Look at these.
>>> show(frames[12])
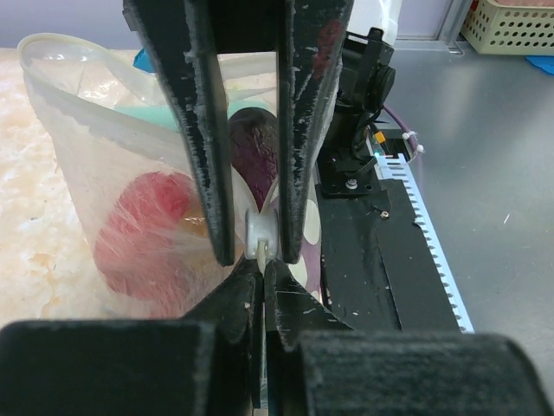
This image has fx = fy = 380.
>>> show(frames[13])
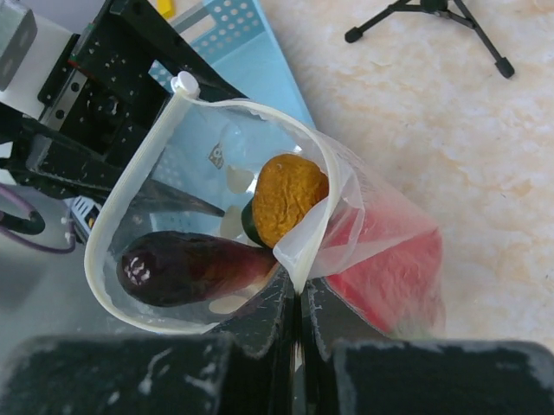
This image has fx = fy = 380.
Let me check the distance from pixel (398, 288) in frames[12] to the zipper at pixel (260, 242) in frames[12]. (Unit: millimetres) 280
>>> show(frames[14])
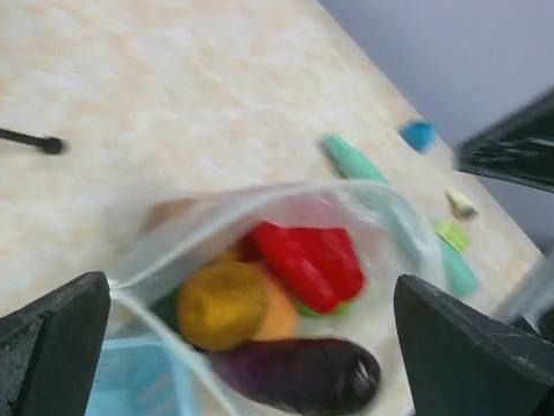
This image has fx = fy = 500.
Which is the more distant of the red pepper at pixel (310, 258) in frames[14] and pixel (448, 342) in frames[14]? red pepper at pixel (310, 258) in frames[14]
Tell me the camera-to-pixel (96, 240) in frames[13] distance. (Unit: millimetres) 218
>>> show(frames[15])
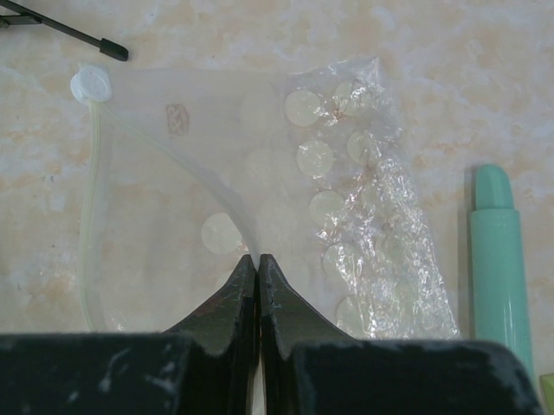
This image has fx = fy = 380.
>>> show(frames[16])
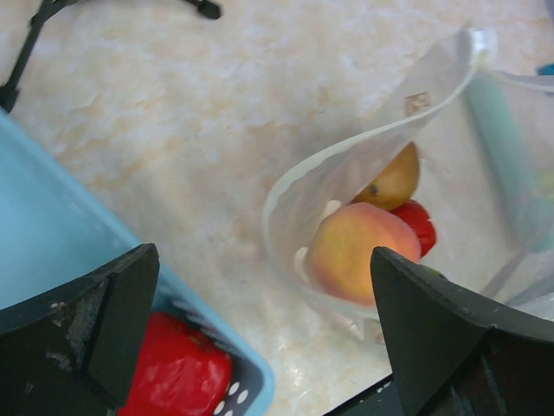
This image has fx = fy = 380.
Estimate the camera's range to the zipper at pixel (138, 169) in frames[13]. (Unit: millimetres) 232
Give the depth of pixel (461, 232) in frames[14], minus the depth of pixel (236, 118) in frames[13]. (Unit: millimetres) 364
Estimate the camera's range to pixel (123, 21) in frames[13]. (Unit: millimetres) 245
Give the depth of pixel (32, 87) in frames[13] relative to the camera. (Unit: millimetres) 234
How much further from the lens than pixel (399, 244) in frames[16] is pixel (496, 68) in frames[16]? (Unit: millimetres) 224
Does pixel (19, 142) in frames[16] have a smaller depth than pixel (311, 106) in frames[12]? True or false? False
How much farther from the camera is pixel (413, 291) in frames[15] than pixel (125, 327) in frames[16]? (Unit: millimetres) 174
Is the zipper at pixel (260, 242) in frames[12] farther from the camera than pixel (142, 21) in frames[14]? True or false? False
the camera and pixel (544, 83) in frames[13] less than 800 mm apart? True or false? True
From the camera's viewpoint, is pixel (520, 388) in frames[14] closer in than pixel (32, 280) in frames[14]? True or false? True
